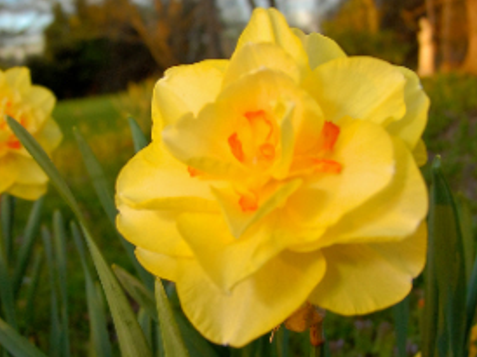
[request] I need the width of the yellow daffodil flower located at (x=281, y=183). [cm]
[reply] 10.3 cm
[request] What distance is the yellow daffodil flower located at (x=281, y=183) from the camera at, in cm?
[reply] 30.0 cm
